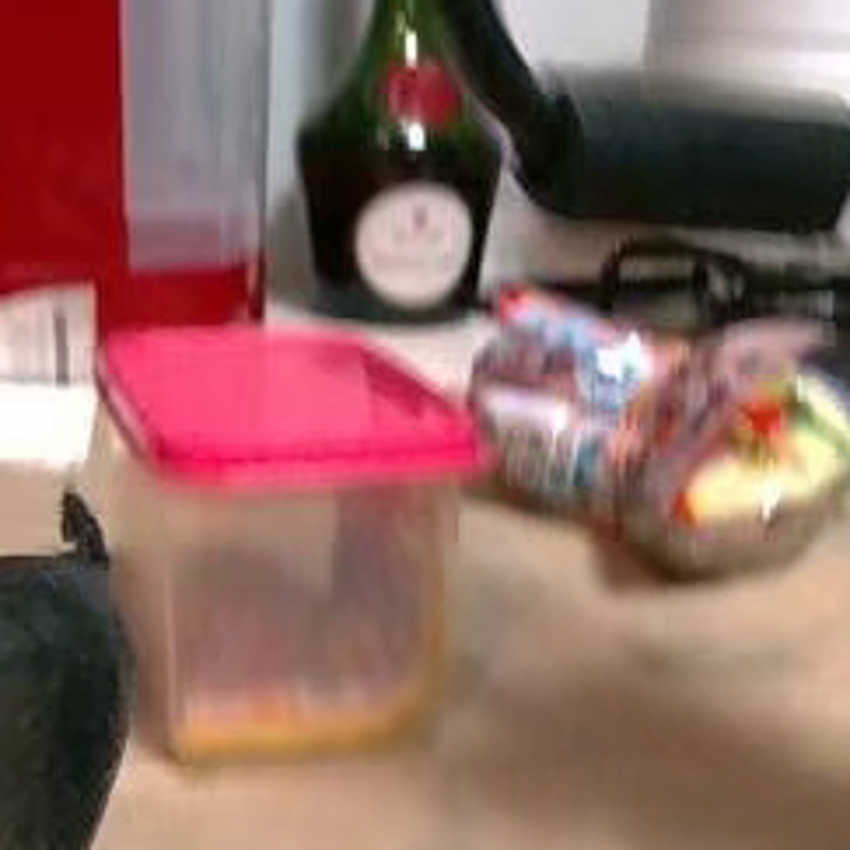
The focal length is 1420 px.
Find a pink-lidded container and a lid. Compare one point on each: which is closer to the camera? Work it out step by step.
Pink-lidded container: at (278, 484), depth ≈ 24.2 cm
Lid: at (222, 407), depth ≈ 26.7 cm
Depths: 24.2 < 26.7
Answer: pink-lidded container
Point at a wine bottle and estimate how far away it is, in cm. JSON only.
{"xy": [400, 155], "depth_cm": 64.2}
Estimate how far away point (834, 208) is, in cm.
12.7
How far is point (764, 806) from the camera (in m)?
0.263
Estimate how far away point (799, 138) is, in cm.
12.1
